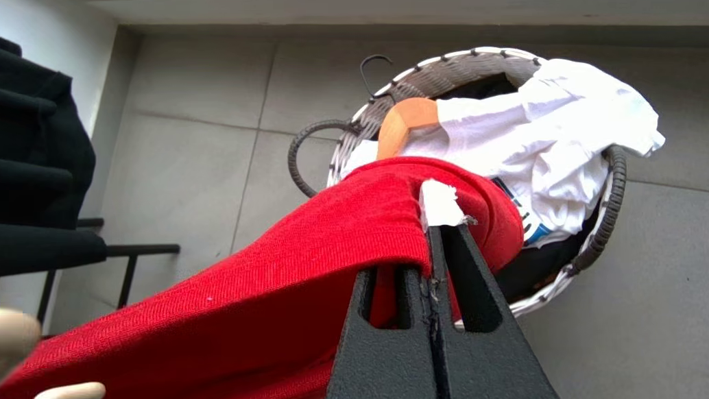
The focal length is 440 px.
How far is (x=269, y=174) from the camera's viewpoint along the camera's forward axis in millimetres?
1154

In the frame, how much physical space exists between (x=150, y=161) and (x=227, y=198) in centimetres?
34.8

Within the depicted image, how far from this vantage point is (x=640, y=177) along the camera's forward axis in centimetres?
74.5

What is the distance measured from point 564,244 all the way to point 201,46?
3.936 feet

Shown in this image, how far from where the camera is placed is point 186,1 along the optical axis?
1084 mm

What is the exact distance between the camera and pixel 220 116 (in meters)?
1.266

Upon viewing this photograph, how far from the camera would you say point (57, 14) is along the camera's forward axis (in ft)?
4.173

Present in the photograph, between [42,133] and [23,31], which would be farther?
[23,31]

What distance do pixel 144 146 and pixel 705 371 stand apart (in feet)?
4.876

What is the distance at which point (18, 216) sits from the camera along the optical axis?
0.595 m

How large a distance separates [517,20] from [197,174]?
919 mm

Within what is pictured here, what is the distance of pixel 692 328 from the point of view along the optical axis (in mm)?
681

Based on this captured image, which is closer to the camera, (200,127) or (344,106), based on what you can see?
(344,106)

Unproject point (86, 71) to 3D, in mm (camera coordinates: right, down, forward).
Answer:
(-791, -378, 1358)

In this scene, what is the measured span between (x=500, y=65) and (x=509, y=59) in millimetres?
26

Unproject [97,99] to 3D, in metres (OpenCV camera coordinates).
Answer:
(-0.780, -0.303, 1.394)

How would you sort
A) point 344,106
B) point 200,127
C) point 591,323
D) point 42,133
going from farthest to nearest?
point 200,127
point 344,106
point 591,323
point 42,133

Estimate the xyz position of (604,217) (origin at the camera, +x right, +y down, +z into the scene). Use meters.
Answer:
(0.244, 0.018, 0.422)

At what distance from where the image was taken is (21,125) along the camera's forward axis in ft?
2.009

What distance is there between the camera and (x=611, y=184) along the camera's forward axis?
45.1 centimetres

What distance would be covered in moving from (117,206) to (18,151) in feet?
2.941

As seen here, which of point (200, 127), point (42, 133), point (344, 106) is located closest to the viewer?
point (42, 133)

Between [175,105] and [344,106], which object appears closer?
[344,106]
